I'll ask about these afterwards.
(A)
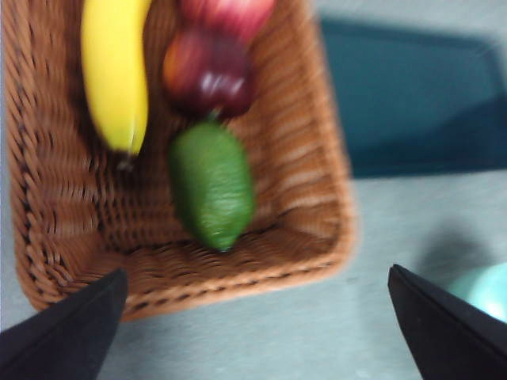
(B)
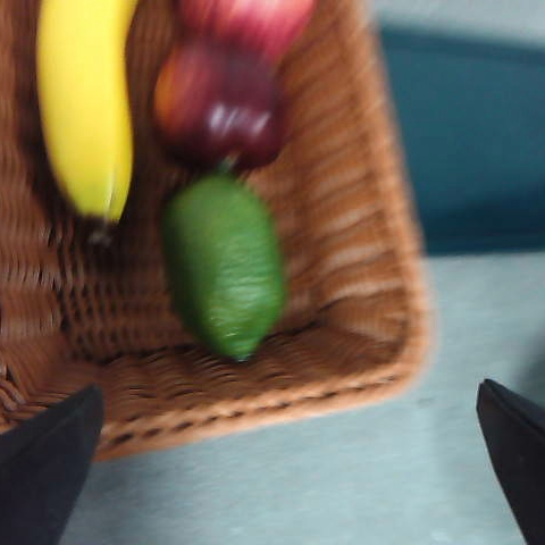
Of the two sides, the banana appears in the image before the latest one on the left.
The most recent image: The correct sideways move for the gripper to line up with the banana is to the left.
